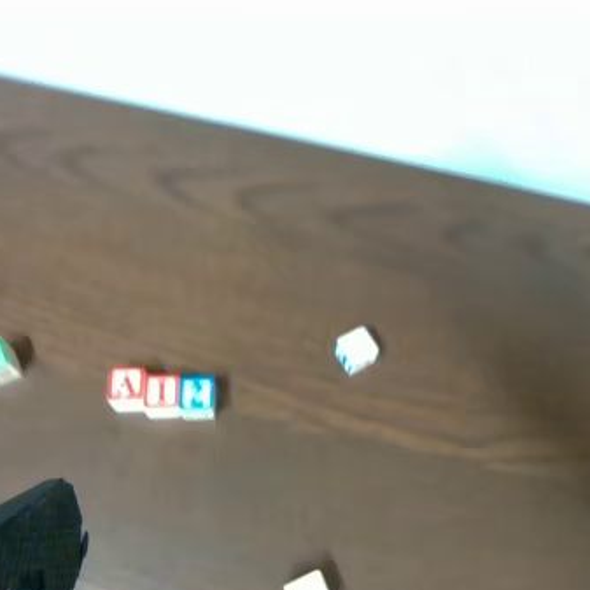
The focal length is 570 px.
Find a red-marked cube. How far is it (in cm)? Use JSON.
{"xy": [126, 386], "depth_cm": 50.2}
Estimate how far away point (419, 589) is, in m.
0.48
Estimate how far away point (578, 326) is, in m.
0.62
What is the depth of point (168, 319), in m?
0.57
